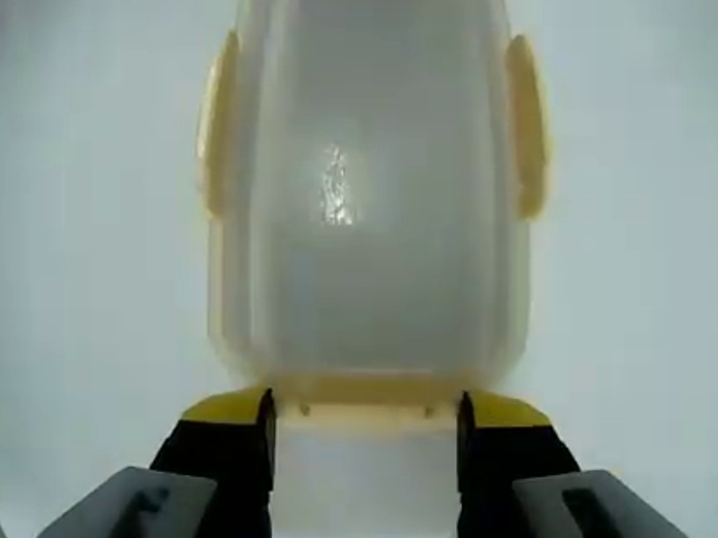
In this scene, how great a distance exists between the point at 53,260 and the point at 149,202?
0.212 feet

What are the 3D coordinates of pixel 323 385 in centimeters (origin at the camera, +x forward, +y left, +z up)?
(12.7, 1.3, -4.2)

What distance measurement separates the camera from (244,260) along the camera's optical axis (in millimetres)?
127

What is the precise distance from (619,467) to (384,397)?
129mm

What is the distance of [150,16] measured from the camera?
12.6cm

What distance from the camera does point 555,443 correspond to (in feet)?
0.248

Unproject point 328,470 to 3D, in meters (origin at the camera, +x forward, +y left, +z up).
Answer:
(0.130, 0.012, -0.080)

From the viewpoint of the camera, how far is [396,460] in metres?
0.129

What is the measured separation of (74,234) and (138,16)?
11.1 cm

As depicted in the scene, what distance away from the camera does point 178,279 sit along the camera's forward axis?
128 millimetres

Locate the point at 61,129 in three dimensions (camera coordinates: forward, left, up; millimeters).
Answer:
(128, 147, 63)

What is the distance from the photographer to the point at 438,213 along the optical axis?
0.125m

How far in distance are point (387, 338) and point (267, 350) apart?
43 millimetres

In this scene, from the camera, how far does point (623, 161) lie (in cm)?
12.4

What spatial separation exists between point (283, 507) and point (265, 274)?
0.100 m

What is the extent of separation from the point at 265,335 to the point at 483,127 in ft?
0.360

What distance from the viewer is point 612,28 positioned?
12.3 cm

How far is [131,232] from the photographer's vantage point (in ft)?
0.421
